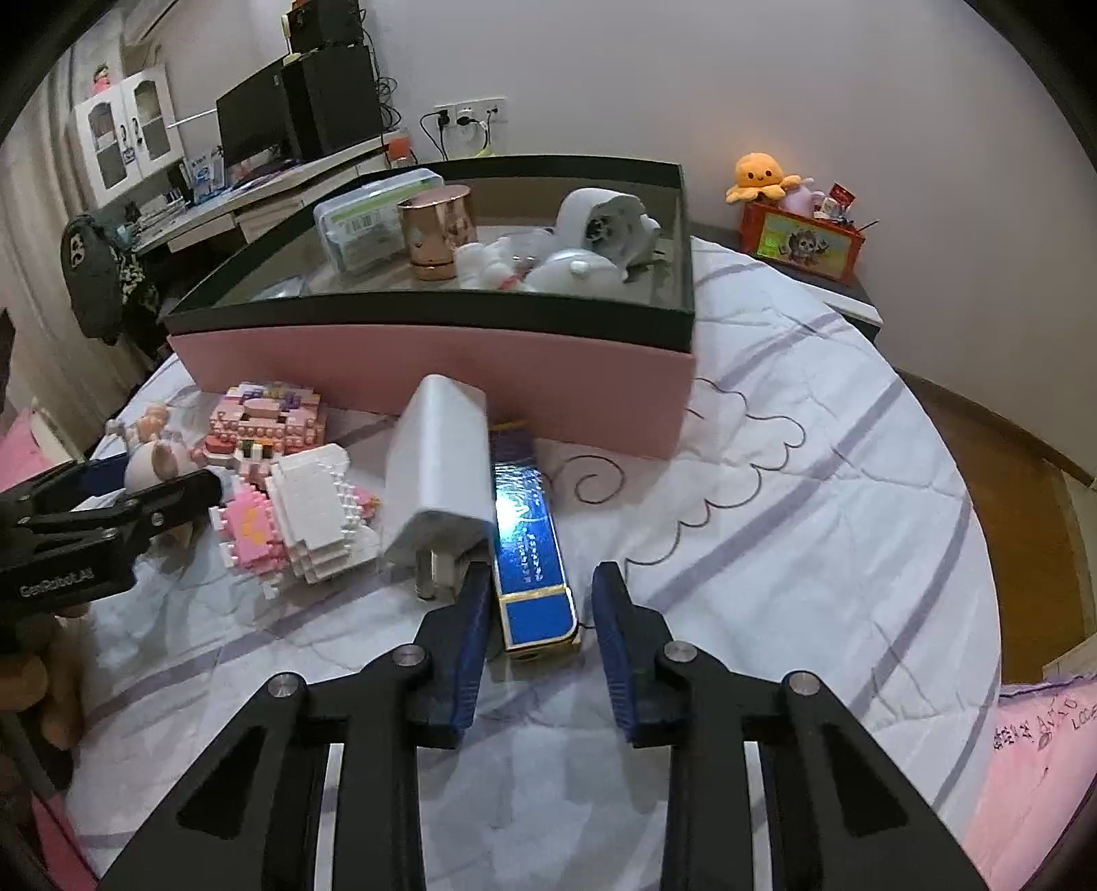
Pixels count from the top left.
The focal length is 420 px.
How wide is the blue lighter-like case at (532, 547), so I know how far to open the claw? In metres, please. Around 0.017 meters
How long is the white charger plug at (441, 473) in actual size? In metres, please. Around 0.068 meters
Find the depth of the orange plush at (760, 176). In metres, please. Around 0.759 meters
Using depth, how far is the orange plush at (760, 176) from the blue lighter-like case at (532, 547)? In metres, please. Around 1.137 meters
